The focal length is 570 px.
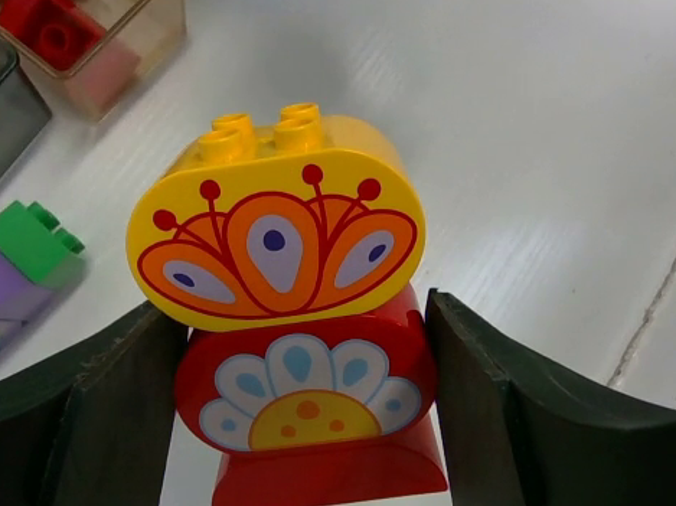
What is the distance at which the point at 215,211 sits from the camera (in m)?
0.11

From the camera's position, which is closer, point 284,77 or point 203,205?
point 203,205

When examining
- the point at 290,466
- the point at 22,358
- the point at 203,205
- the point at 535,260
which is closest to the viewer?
the point at 203,205

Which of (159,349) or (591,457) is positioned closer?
(591,457)

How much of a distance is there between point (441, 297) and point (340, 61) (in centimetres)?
21.5

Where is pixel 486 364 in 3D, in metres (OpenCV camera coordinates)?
(0.025, 0.018, 0.095)

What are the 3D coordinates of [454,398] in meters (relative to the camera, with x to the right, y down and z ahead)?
(0.024, 0.030, 0.118)

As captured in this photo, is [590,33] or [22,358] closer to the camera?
[22,358]

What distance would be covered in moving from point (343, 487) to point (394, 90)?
236 millimetres

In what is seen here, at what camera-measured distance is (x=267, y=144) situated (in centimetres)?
11.9

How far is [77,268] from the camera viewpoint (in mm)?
272

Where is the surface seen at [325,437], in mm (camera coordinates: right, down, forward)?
(-3, 46, 141)

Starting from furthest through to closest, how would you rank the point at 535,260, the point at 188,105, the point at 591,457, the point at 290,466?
1. the point at 535,260
2. the point at 188,105
3. the point at 290,466
4. the point at 591,457

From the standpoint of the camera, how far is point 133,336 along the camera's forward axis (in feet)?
0.36

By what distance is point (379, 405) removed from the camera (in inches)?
5.40

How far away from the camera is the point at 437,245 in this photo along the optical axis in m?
0.31

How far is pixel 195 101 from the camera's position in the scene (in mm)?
298

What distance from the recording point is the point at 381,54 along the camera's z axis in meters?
0.32

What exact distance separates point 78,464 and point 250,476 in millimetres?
65

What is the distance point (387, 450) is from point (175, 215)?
78mm

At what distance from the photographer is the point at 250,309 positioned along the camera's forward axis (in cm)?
12.5

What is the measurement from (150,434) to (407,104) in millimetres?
250
